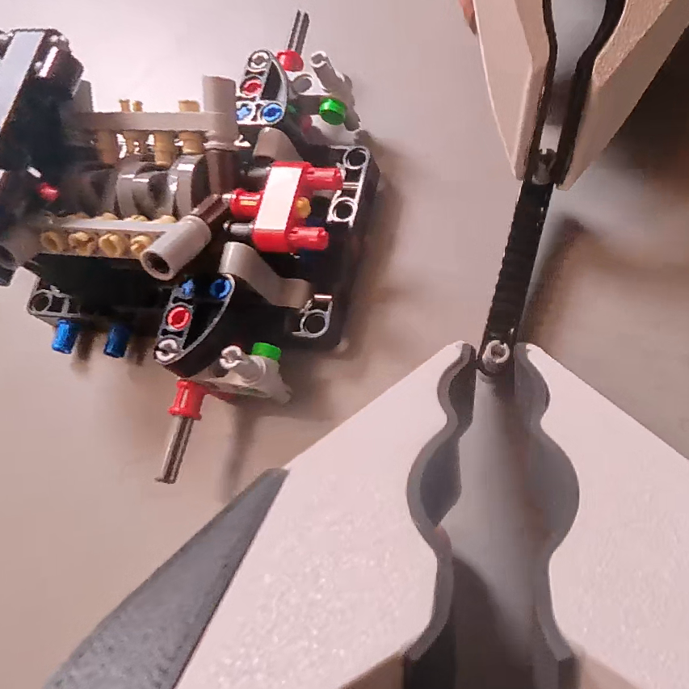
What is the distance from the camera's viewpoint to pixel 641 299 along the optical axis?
0.15m

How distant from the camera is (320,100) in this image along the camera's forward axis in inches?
7.32

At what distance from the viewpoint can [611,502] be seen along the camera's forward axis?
8.2cm

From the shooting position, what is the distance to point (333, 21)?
0.722 ft

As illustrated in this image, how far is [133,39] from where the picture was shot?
244 mm

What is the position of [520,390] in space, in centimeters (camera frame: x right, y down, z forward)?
(3.5, 0.9, 12.1)

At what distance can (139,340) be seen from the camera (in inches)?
7.69

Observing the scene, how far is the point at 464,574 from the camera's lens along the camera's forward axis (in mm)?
139

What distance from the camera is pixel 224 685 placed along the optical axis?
6.8 centimetres

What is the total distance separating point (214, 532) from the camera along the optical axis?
89mm
